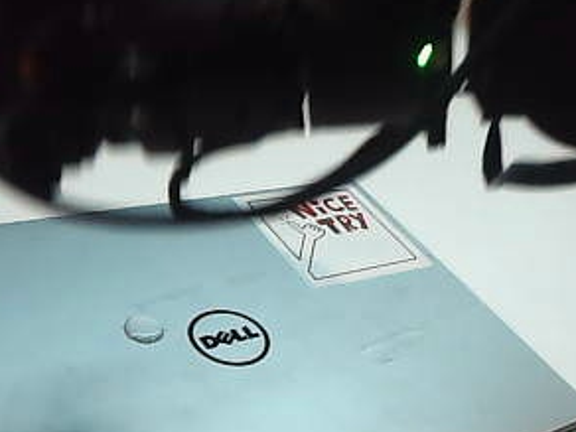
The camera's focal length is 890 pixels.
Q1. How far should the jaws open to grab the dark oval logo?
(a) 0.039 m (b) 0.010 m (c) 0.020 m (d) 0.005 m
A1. a

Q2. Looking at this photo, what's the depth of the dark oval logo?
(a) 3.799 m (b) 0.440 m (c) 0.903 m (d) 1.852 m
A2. b

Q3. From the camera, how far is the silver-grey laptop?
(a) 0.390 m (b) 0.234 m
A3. a

